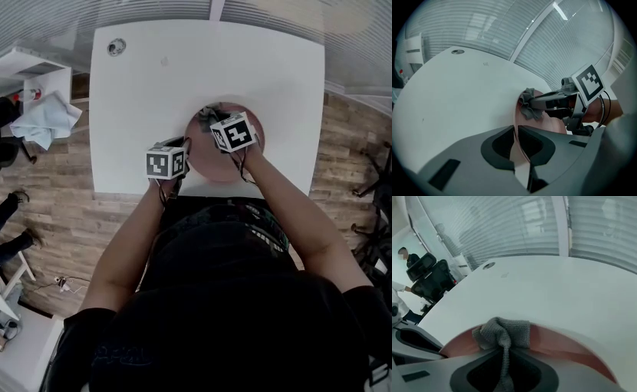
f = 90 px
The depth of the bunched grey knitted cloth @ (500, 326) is 4.2 inches.
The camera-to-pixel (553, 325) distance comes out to 4.7 inches.
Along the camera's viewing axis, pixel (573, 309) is 5.1 inches out.
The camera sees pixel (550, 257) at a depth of 10.9 inches.
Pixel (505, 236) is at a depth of 14.5 inches.
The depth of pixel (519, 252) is 15.5 inches.
